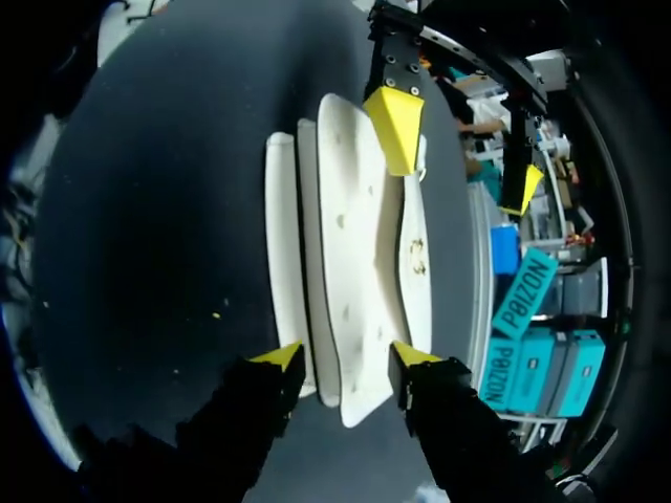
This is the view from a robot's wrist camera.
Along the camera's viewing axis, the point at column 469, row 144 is 68.4 inches out.
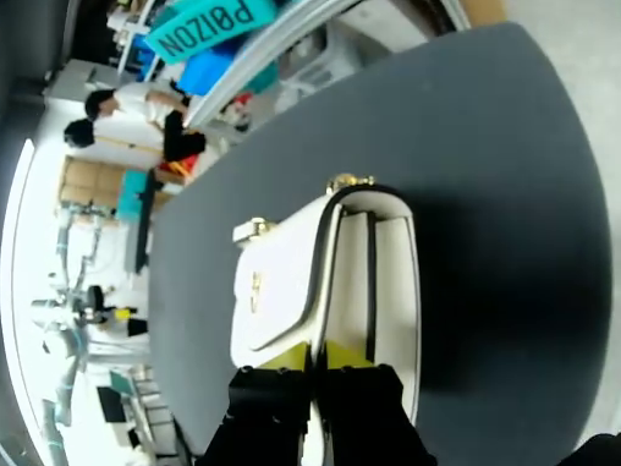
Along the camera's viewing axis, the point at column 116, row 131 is 96.6 inches out.
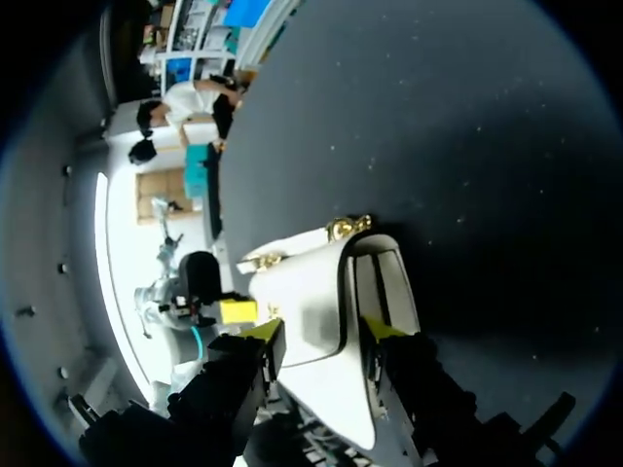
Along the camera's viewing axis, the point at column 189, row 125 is 93.1 inches out.
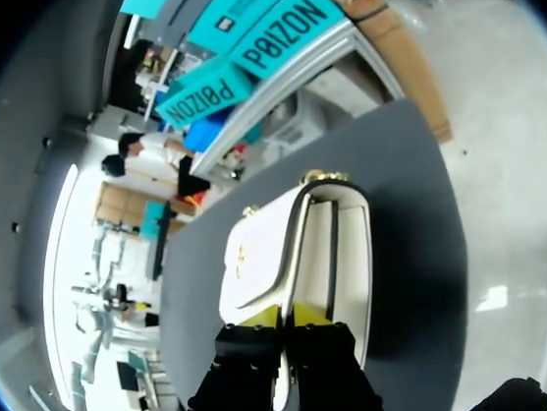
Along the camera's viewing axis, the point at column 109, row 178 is 109.3 inches out.
